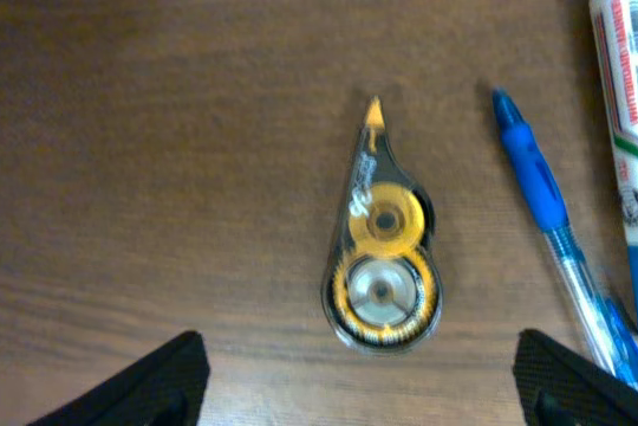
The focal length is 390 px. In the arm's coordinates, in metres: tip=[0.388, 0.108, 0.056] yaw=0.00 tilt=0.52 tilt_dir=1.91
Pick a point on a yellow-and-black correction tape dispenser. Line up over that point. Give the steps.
Yellow-and-black correction tape dispenser: pixel (382, 283)
Spot straight below the gripper: (389, 306)
Error right in the picture ≈ -0.003 m
Error up in the picture ≈ 0.008 m
Picture right, in the arm's axes = (cos(yaw), sin(yaw)) = (cos(0.00), sin(0.00)) = (1.000, 0.000)
Picture up, in the arm's axes = (-sin(yaw), cos(yaw)) = (0.000, 1.000)
Move = error right × picture right + error up × picture up = -0.003 × (1.000, 0.000) + 0.008 × (0.000, 1.000) = (-0.003, 0.008) m
Target = tip + move = (0.388, 0.108) + (-0.003, 0.008) = (0.385, 0.116) m
Length of the move = √((-0.003)² + 0.008²) = 0.009 m
Lined up before the move (within 0.02 m)? 0.009 < 0.02, so yes
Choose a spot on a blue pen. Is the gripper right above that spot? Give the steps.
Blue pen: pixel (618, 356)
Spot straight below the gripper: (389, 306)
Error right in the picture ≈ 0.084 m
Error up in the picture ≈ -0.016 m
Picture right, in the arm's axes = (cos(yaw), sin(yaw)) = (cos(0.00), sin(0.00)) = (1.000, 0.000)
Picture up, in the arm's axes = (-sin(yaw), cos(yaw)) = (0.000, 1.000)
Move = error right × picture right + error up × picture up = 0.084 × (1.000, 0.000) + (-0.016) × (0.000, 1.000) = (0.084, -0.016) m
Target = tip + move = (0.388, 0.108) + (0.084, -0.016) = (0.472, 0.092) m
Length of the move = √(0.084² + (-0.016)²) = 0.086 m
Lined up (within 0.02 m)? 0.086 ≥ 0.02, so no
